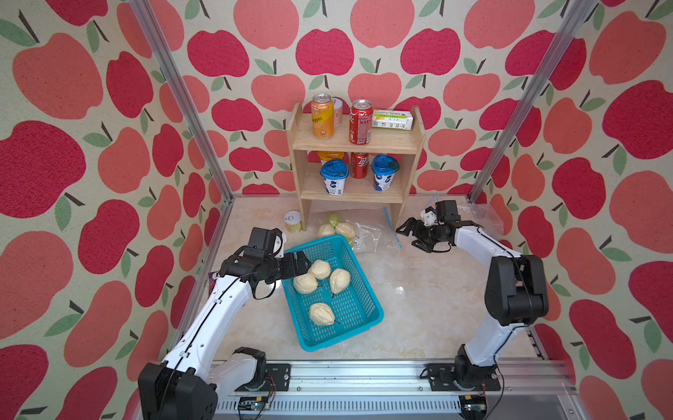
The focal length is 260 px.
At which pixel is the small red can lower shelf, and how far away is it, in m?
(358, 162), 0.922 m
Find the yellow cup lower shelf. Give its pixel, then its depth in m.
(324, 156), 0.932 m
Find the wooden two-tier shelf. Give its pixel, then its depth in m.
(360, 191), 0.955 m
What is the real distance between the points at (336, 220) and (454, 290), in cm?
51.6
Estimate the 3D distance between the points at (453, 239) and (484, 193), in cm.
63.5
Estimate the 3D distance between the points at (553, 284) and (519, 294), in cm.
43.9
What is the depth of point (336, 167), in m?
0.89
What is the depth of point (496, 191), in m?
1.11
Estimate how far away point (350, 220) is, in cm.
112.8
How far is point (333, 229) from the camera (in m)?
1.04
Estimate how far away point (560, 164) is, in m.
0.78
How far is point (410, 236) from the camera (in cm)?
107.2
